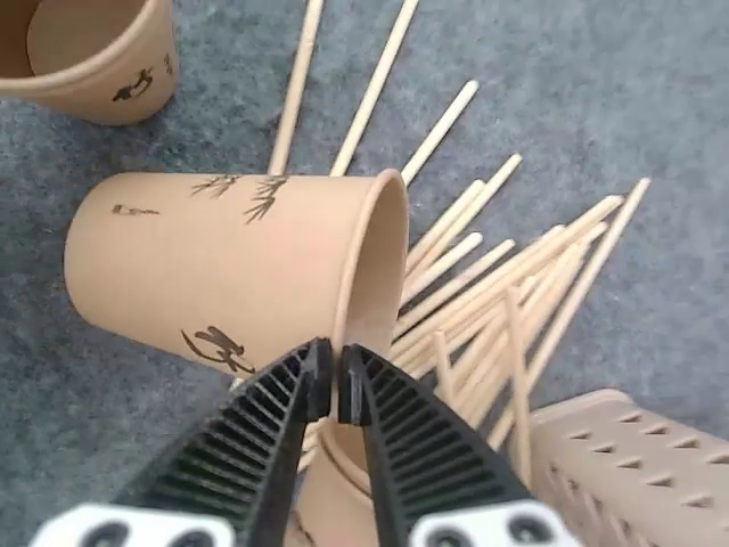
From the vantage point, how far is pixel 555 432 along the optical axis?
241 mm

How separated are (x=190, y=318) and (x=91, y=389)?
87 millimetres

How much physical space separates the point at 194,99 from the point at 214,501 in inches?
7.03

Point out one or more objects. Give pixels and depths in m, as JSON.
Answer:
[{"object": "brown paper cup", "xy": [227, 275], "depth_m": 0.148}]

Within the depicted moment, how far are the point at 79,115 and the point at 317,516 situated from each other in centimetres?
16.0

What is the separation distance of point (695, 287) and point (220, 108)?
255 mm

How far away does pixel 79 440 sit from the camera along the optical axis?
0.214 m

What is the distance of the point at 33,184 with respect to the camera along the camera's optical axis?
204 millimetres

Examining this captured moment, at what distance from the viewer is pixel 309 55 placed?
0.721 feet

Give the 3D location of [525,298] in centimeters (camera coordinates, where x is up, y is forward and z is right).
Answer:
(-1.1, 24.6, 7.2)

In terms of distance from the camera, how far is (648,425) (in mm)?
228

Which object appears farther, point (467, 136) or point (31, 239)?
point (467, 136)

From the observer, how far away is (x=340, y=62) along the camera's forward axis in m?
0.226

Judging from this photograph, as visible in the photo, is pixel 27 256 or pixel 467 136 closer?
pixel 27 256

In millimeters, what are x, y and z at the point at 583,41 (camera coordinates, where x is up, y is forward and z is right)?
(113, 250, 101)

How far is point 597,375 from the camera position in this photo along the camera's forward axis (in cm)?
26.7

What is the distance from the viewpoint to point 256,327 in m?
0.145

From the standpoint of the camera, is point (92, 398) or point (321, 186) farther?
point (92, 398)
